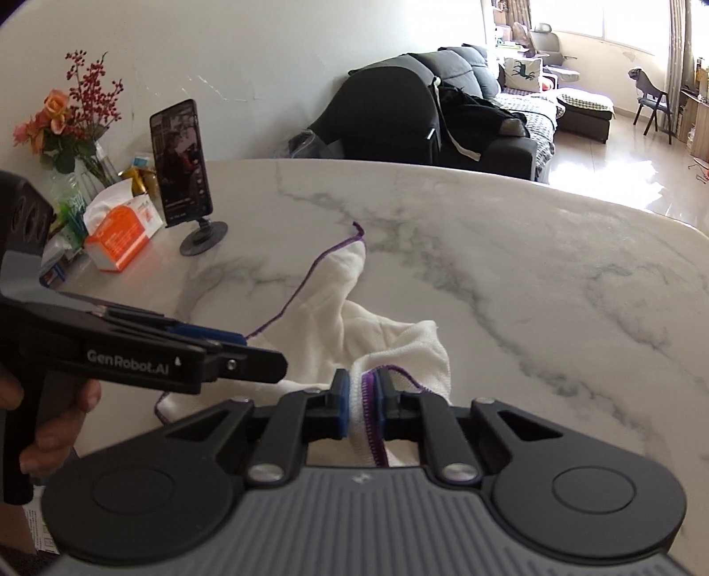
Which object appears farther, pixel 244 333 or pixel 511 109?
pixel 511 109

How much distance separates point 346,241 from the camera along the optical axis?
0.372 metres

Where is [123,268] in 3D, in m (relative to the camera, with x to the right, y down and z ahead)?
(-0.403, -0.047, 0.441)

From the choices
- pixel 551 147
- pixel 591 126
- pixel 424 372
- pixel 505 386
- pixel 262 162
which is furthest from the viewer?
pixel 591 126

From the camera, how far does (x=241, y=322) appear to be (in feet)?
1.016

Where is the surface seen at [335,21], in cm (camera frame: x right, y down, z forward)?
(-12.9, -118.2, 104.8)

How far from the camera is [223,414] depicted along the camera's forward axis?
0.259ft

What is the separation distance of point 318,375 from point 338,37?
146.4cm

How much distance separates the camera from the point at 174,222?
0.389 meters

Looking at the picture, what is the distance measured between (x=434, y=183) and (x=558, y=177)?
2008 millimetres

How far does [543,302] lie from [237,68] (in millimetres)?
1072

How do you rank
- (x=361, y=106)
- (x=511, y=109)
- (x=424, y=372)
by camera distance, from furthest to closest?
(x=511, y=109) → (x=361, y=106) → (x=424, y=372)

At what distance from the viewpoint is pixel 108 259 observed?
420 millimetres

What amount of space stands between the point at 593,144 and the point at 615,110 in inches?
60.79

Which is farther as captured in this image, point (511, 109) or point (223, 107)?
point (511, 109)

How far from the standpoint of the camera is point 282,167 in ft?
1.941

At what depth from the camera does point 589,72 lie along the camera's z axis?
2.701m

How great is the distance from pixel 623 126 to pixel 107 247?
445.7cm

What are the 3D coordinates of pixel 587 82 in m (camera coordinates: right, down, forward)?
(2.802, -2.700, 2.785)

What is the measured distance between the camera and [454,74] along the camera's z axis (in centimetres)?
162.6

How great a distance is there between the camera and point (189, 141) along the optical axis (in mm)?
352

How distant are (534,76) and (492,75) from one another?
0.495 meters

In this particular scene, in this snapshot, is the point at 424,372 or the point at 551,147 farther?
the point at 551,147
